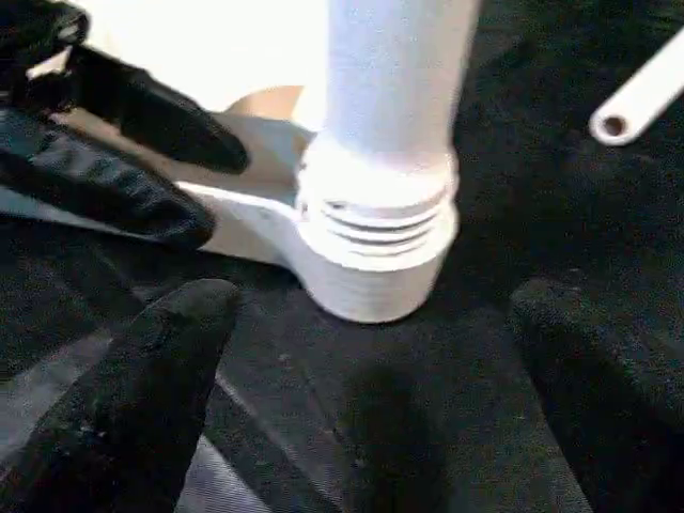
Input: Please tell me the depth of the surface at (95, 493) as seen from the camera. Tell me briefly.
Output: That's 2.4 inches.
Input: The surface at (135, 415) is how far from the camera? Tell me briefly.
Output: Around 2.6 inches.
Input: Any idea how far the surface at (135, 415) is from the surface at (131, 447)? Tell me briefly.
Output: It comes to 0.2 inches.
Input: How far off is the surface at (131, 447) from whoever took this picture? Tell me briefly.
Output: That's 2.6 inches.
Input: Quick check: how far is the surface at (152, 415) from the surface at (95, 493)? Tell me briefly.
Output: 0.5 inches or so.
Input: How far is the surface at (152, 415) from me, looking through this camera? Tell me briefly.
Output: Close to 2.8 inches.
